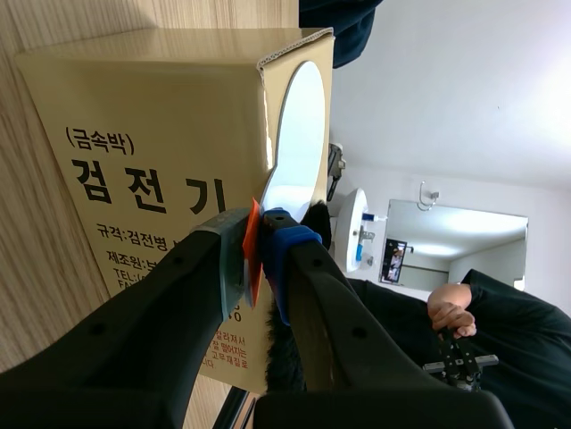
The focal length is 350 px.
Input: How far is the point at (293, 134) from where the picture was taken, in mm? Just the number.
Output: 140
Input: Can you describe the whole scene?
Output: A brown cardboard box printed with Korean text sits on a light wood-grain surface, with a dark gripper reaching in from the bottom of the view. The gripper's tips have blue and orange parts, and a pale, rounded flat shape shows against the side of the box. On the right are a white wall with a mirror and the hand of someone in dark clothing.
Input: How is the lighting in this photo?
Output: Bright indoor lighting
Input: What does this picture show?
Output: A dark gripper is in front of a brown cardboard box with black Korean writing on it, on a wood-grain surface, with a person's hand off to the right.
